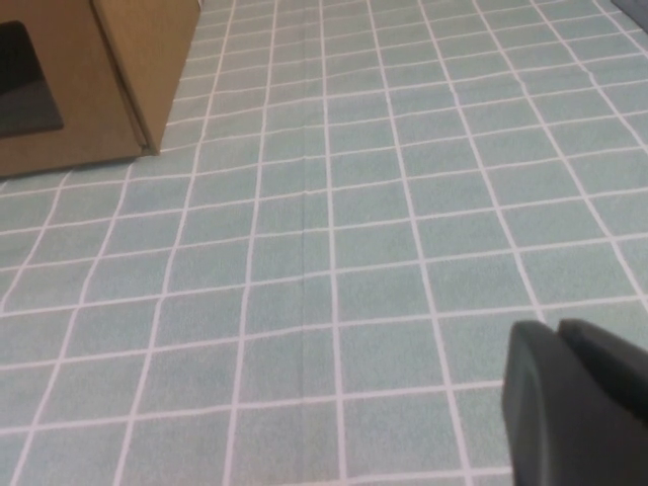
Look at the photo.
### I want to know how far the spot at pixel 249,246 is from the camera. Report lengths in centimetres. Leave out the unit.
36.0

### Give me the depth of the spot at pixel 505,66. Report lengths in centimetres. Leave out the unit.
48.0

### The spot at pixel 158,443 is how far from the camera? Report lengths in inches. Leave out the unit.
10.5

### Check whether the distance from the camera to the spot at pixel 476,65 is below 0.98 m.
yes

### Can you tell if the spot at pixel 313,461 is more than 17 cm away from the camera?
yes

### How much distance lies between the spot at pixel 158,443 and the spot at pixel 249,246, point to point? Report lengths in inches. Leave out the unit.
5.1

